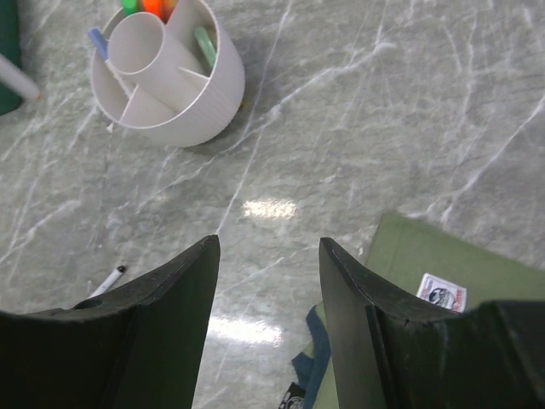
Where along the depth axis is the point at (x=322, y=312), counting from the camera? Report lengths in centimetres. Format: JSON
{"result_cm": 33.2}
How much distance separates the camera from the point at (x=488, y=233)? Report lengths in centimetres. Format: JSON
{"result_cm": 32.0}
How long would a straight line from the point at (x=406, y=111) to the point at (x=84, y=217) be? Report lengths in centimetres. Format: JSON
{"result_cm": 42.4}
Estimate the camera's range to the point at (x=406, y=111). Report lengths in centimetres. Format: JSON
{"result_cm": 35.4}
